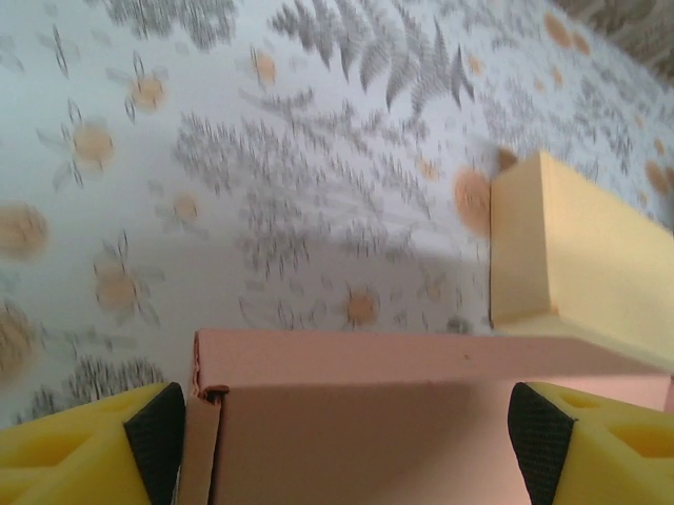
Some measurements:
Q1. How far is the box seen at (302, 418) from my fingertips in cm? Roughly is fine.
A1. 1 centimeter.

